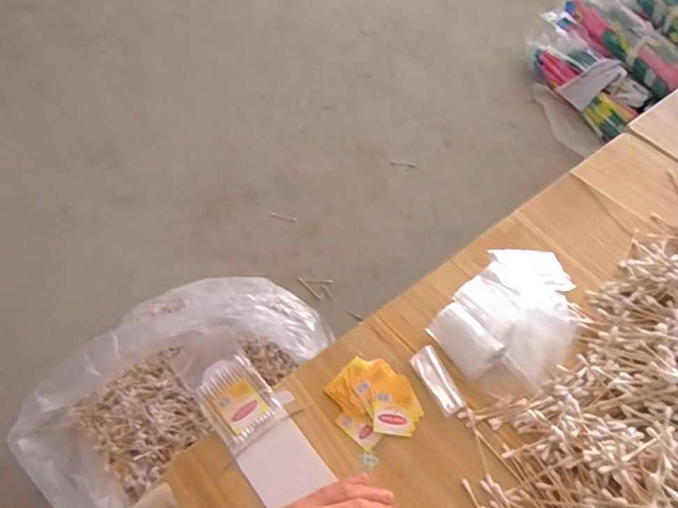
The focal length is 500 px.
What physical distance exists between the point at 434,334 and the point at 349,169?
0.886 metres

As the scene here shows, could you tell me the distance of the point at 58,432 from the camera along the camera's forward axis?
830 mm

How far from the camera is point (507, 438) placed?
1.537ft

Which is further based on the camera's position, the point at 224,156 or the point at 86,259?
the point at 224,156

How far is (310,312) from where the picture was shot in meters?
0.977

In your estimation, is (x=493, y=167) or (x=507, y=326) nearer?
(x=507, y=326)

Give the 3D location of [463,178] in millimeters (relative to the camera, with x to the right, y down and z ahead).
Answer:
(328, -198, 1321)

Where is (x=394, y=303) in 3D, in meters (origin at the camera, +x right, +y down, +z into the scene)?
(0.061, 0.055, 0.550)

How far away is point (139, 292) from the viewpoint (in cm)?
117.5

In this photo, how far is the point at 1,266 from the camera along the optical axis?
1208mm

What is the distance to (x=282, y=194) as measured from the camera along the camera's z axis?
128.0 centimetres

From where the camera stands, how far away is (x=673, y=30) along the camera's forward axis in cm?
136.2

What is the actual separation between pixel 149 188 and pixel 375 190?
0.615 meters

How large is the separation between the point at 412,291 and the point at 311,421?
0.179 m

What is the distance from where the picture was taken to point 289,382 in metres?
0.496

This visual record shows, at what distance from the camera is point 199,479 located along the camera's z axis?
445 millimetres

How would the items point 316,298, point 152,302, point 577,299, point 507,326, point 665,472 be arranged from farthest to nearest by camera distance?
point 316,298, point 152,302, point 577,299, point 507,326, point 665,472

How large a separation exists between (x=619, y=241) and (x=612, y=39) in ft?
3.780

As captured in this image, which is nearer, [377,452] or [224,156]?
[377,452]

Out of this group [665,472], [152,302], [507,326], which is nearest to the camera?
[665,472]

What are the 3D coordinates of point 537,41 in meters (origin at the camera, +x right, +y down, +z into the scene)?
(0.649, -0.694, 1.639)

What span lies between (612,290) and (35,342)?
46.50 inches

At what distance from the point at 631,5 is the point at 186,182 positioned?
141.6cm
